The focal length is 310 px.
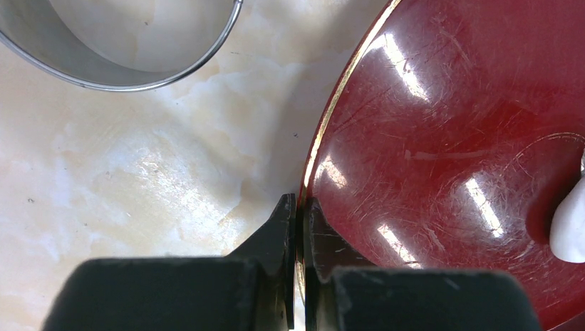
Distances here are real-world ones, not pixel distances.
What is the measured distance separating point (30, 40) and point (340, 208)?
13.1cm

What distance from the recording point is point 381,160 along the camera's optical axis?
0.147m

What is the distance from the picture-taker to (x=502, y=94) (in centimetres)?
14.5

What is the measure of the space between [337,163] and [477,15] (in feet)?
0.287

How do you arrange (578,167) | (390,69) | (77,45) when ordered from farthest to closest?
(578,167)
(390,69)
(77,45)

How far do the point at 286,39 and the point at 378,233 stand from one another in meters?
0.106

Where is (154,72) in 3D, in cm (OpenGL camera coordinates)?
(-5.4, 3.7, -12.1)

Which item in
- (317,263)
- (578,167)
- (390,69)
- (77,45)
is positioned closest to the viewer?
(317,263)

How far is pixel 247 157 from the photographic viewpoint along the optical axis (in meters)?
0.141

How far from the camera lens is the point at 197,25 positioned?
0.117m

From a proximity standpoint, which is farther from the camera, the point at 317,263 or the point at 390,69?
the point at 390,69

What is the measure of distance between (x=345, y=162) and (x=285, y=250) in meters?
0.071

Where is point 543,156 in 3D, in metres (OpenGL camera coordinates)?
(0.137, 0.005, -0.163)

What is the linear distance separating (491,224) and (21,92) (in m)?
0.233

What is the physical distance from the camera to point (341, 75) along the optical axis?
0.130 m

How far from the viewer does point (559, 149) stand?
6.42 inches

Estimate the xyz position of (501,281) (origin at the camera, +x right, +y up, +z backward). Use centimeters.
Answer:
(2.2, -1.2, -3.2)

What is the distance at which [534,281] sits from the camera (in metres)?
0.199

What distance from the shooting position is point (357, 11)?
125mm

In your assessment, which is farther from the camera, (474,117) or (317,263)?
(474,117)

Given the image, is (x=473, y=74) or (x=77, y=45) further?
(x=473, y=74)

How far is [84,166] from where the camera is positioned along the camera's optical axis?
130mm

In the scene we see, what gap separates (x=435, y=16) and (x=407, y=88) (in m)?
0.031
